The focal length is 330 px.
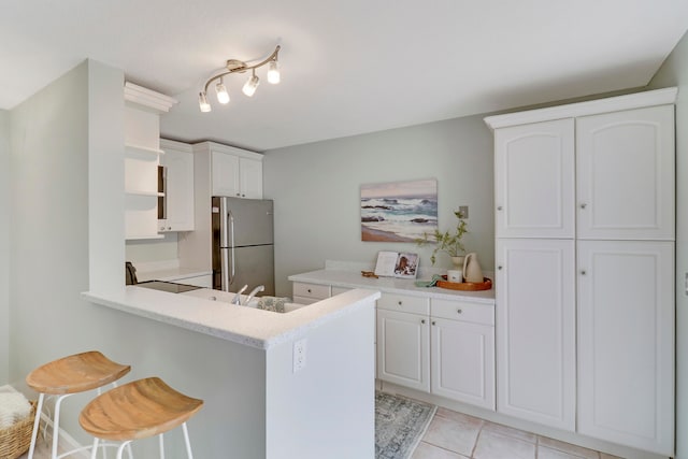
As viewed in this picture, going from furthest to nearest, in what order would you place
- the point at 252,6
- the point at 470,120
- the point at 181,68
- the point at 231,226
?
the point at 231,226 > the point at 470,120 > the point at 181,68 > the point at 252,6

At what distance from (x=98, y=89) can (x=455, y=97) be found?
2.26 m

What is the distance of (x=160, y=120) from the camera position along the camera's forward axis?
2932mm

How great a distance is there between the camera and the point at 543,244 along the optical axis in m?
2.14

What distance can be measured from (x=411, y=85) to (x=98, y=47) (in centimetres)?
178

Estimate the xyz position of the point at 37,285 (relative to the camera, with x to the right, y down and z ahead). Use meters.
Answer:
(-2.12, 0.39, 2.30)

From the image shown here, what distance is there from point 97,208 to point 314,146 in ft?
7.67

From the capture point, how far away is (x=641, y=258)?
1.89 m

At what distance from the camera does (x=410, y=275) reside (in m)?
3.08

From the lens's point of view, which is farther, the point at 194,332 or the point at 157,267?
the point at 157,267

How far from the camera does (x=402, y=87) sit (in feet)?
7.39

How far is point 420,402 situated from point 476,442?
53 centimetres

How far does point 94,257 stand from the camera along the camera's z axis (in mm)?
1847

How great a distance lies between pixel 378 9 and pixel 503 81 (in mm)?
1169

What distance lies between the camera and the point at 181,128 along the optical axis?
314cm

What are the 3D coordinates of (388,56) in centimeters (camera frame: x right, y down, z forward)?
(24, -94, 182)

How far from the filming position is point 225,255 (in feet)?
11.2

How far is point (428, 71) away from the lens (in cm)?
202

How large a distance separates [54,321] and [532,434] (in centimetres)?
323

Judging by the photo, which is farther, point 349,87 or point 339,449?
point 349,87

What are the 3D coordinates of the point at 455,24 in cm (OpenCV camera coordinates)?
(51, -94, 153)

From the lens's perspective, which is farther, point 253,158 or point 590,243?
point 253,158

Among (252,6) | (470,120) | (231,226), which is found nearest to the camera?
(252,6)
